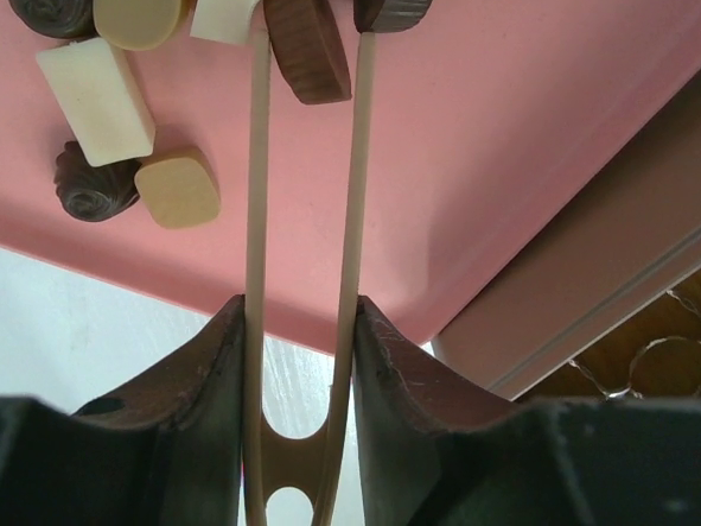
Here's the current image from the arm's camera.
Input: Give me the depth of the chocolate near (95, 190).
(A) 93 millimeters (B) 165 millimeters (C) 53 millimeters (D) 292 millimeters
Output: (B) 165 millimeters
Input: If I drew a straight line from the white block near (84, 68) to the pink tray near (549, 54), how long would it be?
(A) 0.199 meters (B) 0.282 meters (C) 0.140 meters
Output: (C) 0.140 meters
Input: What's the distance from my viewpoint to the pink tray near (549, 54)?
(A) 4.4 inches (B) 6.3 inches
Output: (B) 6.3 inches
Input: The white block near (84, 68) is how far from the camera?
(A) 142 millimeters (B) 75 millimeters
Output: (A) 142 millimeters
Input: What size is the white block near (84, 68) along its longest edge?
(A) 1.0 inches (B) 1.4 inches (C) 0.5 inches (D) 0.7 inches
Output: (B) 1.4 inches
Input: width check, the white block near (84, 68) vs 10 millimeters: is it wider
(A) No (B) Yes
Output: (B) Yes
